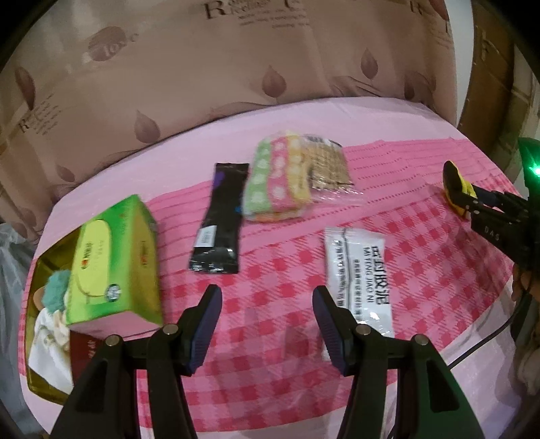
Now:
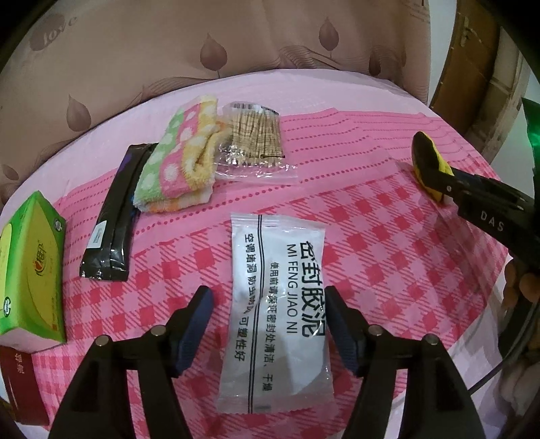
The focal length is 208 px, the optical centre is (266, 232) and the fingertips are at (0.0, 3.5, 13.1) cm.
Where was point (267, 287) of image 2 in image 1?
[353, 274]
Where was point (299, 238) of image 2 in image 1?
[370, 244]
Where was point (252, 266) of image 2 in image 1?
[341, 262]
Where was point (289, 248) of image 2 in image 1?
[364, 250]
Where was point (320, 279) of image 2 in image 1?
[385, 269]
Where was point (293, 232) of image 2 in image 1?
[366, 240]
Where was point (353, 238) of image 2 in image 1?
[403, 244]
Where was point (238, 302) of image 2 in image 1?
[332, 286]
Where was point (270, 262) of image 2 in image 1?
[353, 259]
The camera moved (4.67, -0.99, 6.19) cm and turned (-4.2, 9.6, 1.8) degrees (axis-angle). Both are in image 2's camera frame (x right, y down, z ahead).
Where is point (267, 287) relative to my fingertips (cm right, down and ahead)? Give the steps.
In image 1: (353, 274)
Lens distortion: too large to triangulate
Depth ≈ 11.0 cm
Right of the camera = (x - centre x) × depth / focal length = (267 - 266) × 11.0 / 208 = 0.1 cm
Down from the camera = (y - centre y) × depth / focal length = (287 - 232) × 11.0 / 208 = 2.9 cm
Offset = (right, down, depth) - fingertips = (0.1, 2.9, 11.0) - (0.0, 3.5, 13.1) = (0.1, -0.6, -2.1) cm
Between the fingers? maybe
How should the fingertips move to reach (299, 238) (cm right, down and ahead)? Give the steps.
In image 1: (370, 244)
Lens distortion: too large to triangulate
Depth ≈ 12.4 cm
Right of the camera = (x - centre x) × depth / focal length = (299 - 266) × 12.4 / 208 = 2.0 cm
Down from the camera = (y - centre y) × depth / focal length = (238 - 232) × 12.4 / 208 = 0.4 cm
Offset = (right, down, depth) - fingertips = (2.0, 0.4, 12.4) - (0.0, 3.5, 13.1) = (2.0, -3.1, -0.7) cm
Between the fingers? no
